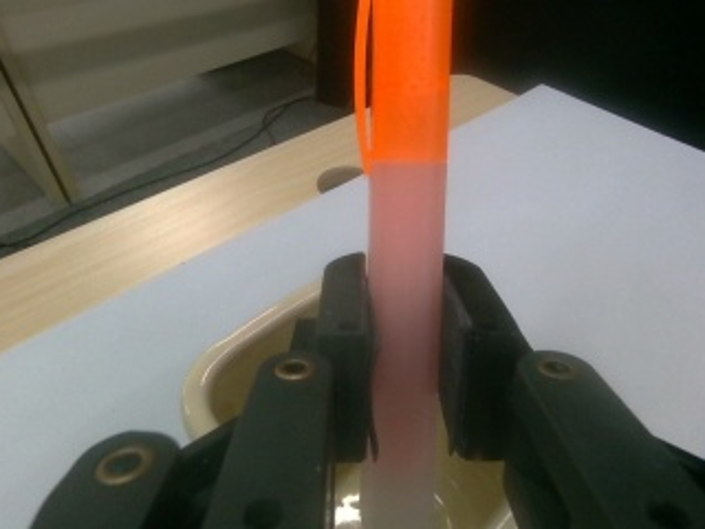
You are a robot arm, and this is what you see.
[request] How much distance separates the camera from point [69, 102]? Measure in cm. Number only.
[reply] 123.7
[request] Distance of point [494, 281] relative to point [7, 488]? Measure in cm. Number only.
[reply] 26.3
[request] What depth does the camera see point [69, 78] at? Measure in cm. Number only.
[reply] 120.8
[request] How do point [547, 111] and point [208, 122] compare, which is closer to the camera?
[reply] point [547, 111]
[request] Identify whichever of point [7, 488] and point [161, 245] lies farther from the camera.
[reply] point [161, 245]
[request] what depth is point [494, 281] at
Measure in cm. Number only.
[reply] 29.2
